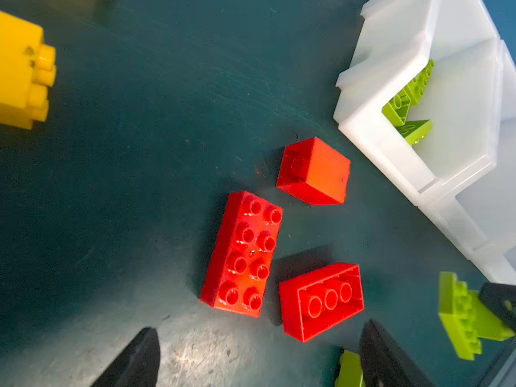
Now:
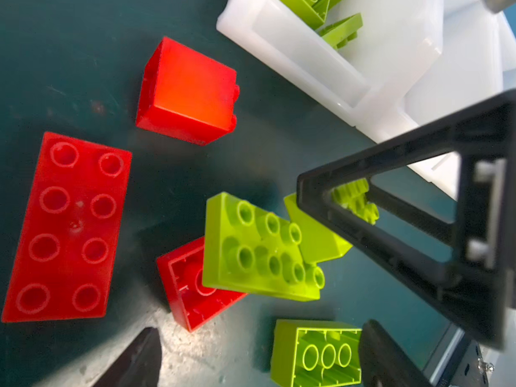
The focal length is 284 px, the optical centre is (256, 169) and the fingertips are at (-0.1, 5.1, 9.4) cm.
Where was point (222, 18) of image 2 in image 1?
[345, 124]
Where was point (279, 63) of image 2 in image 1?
[374, 156]
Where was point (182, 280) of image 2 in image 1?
[302, 303]
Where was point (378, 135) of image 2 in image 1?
[435, 217]
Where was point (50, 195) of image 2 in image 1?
[246, 232]
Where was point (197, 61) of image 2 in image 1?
[331, 154]
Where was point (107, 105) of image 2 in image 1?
[262, 170]
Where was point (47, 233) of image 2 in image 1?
[243, 256]
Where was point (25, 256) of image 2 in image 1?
[231, 269]
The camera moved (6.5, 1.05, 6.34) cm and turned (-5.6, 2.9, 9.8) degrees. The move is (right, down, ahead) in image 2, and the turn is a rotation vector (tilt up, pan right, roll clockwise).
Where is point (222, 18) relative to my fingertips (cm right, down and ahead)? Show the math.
Match in image 1: (345, 124)
Lens distortion: small
Without the rotation = (345, 124) rotated by (5.6, -2.9, -9.8) degrees = (320, 82)
Shift in x = 320 - 222 = 98 px
Pixels from centre = 320 - 256 = 64 px
Depth = (focal length * move right - pixels from centre * move ahead) / shift = (284 * 6.5 - 64 * 6.34) / 98 = (1846 - 405.76) / 98 = 1440.24 / 98 = 14.7 cm
Right of the camera: about -1.7 cm
Down from the camera: about -7.3 cm
Offset = (right, down, depth) - fingertips = (-1.7, -7.3, 14.7) - (-0.1, 5.1, 9.4) = (-1.6, -12.4, 5.3) cm
Between the fingers? no
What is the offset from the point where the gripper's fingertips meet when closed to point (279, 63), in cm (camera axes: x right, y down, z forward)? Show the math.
Match in image 1: (374, 156)
Lens distortion: small
Without the rotation = (374, 156) rotated by (5.6, -2.9, -9.8) degrees = (353, 110)
Shift in x = 353 - 279 = 74 px
Pixels from centre = 353 - 256 = 97 px
Depth = (focal length * move right - pixels from centre * move ahead) / shift = (284 * 6.5 - 97 * 6.34) / 74 = (1846 - 614.98) / 74 = 1231.02 / 74 = 16.6 cm
Right of the camera: about 1.4 cm
Down from the camera: about -5.8 cm
Offset = (right, down, depth) - fingertips = (1.4, -5.8, 16.6) - (-0.1, 5.1, 9.4) = (1.5, -10.9, 7.2) cm
Between the fingers? no
